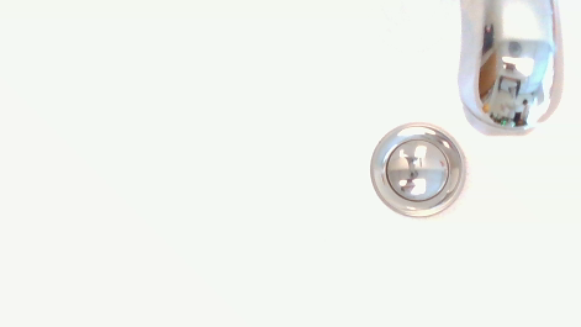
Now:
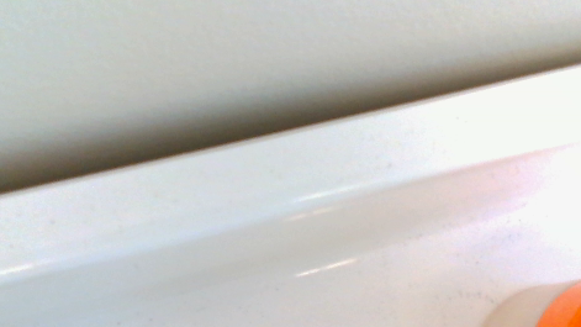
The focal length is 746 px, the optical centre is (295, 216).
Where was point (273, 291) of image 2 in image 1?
out of view
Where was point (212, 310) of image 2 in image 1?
out of view
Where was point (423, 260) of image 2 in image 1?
out of view
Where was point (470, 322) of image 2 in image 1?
out of view
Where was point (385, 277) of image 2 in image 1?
out of view
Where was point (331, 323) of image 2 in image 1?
out of view
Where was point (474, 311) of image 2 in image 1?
out of view
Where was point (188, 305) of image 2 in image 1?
out of view
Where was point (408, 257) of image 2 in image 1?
out of view
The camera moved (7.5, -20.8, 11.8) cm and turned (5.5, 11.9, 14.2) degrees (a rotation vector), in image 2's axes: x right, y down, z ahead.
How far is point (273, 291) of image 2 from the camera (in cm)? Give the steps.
Same point in image 1: out of view, so can't triangulate
Depth ≈ 23.1 cm
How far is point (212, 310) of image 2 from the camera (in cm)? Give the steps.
Same point in image 1: out of view, so can't triangulate
Depth ≈ 22.7 cm
